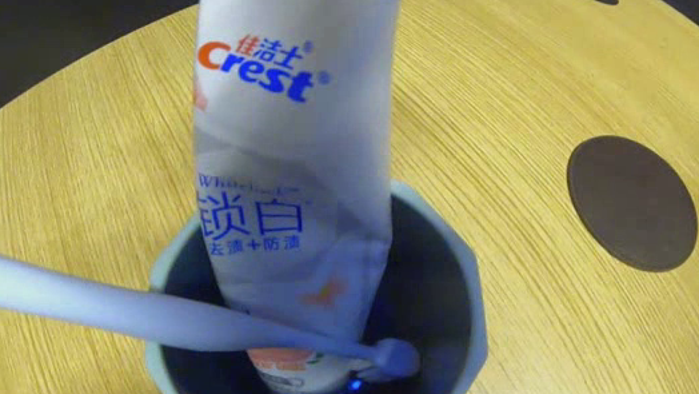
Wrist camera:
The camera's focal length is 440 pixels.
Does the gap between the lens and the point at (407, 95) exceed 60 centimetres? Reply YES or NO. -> NO.
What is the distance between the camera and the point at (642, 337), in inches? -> 8.3
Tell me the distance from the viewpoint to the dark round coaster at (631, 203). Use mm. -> 255
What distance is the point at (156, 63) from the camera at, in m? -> 0.310
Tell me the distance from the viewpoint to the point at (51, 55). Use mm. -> 289
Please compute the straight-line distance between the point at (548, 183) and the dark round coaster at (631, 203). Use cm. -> 6.7
